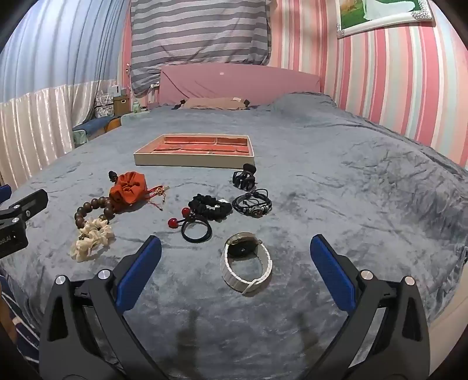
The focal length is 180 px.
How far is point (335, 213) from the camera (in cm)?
31.7
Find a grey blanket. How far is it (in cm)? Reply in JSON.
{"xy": [204, 41], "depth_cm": 162.0}
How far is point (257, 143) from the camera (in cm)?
68.8
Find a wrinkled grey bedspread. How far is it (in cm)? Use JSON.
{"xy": [385, 199], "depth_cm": 33.9}
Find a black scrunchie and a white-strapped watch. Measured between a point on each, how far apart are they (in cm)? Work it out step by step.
Black scrunchie: pixel (200, 201), depth ≈ 31.3 cm
White-strapped watch: pixel (233, 280), depth ≈ 17.5 cm
Gap across the image ≈ 9.4 cm
Depth gap = 31.3 - 17.5 = 13.8 cm
Straight-line distance = √(gap across the image² + depth gap²) = √(9.4² + 13.8²) = 16.7 cm
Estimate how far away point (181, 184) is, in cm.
37.3
